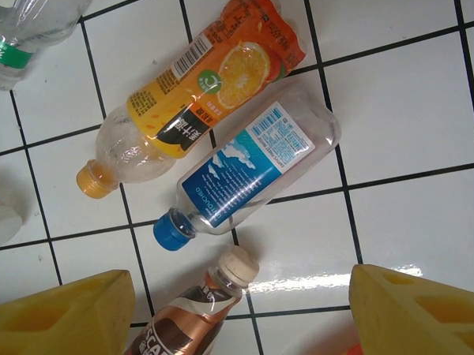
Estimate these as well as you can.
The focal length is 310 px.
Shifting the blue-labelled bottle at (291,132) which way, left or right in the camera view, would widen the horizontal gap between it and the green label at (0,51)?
Right
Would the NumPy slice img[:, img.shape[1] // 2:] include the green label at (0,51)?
No
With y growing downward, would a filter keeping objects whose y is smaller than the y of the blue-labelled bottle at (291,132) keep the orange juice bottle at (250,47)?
Yes
